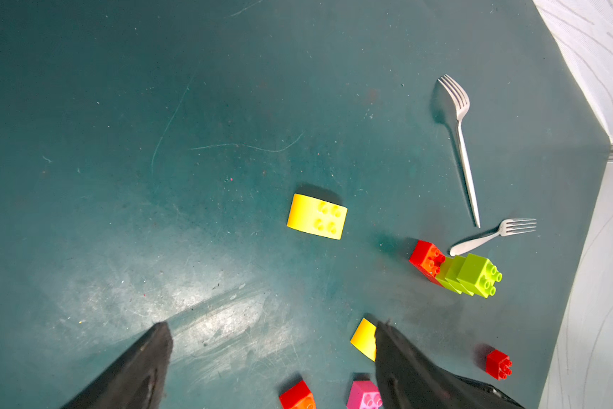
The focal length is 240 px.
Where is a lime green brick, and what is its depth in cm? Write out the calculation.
Pixel: (479, 274)
Edges: (471, 291), (487, 259)
Span in pixels = sqrt((487 - 471)^2 + (291 - 259)^2) = 36 px
Real span ≈ 3.6 cm
Distance = focal length * real span / span in pixels = 240 * 3.6 / 36 = 24.0 cm
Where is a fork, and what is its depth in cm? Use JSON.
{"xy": [522, 225], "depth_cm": 43.2}
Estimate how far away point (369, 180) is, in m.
0.278
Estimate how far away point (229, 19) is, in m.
0.200
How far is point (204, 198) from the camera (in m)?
0.205
